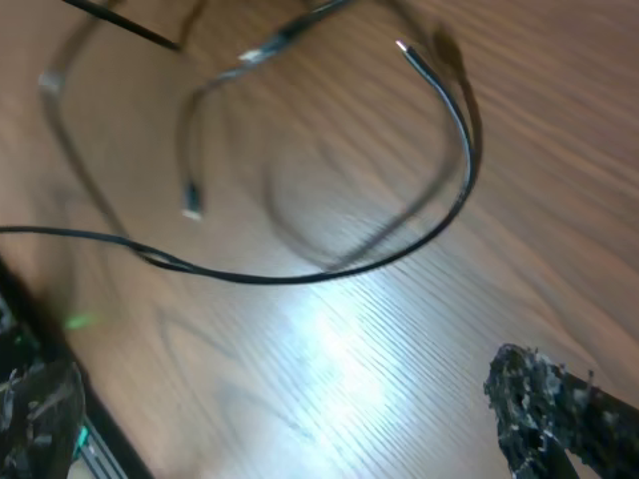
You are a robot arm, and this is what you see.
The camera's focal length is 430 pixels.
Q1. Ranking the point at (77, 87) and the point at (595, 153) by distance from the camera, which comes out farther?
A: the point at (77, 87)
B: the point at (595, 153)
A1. A: the point at (77, 87)

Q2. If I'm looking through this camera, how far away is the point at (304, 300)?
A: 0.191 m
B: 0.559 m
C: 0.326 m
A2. C: 0.326 m

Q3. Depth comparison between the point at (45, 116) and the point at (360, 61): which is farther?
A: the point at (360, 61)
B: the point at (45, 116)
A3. B: the point at (45, 116)

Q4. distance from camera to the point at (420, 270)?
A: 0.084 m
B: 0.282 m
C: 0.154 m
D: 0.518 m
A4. B: 0.282 m

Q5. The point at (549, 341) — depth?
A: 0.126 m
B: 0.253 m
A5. B: 0.253 m

